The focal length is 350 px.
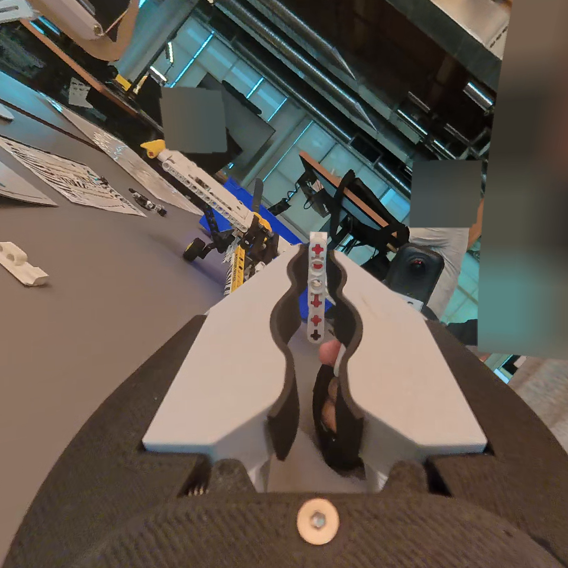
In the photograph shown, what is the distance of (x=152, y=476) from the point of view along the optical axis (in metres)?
0.062

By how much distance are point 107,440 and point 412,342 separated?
68mm

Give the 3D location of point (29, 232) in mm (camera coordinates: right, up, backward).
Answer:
(-170, 34, -260)

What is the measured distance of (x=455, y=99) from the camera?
12.283 ft

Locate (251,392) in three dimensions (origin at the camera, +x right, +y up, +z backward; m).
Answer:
(-0.006, -0.023, -0.075)

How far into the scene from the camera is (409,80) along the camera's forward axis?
165.88 inches

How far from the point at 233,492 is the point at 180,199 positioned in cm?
78.9

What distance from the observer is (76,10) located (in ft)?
1.218

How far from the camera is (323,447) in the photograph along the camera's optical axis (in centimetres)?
27.2

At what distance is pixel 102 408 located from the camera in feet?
0.250

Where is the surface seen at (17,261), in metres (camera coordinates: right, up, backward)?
(-0.146, 0.012, -0.215)

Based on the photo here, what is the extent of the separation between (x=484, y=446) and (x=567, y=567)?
19 mm

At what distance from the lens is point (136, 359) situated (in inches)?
8.59

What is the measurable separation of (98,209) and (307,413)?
299mm

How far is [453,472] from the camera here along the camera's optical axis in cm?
5.7

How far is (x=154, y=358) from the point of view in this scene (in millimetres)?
86

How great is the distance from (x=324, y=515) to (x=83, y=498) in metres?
0.039
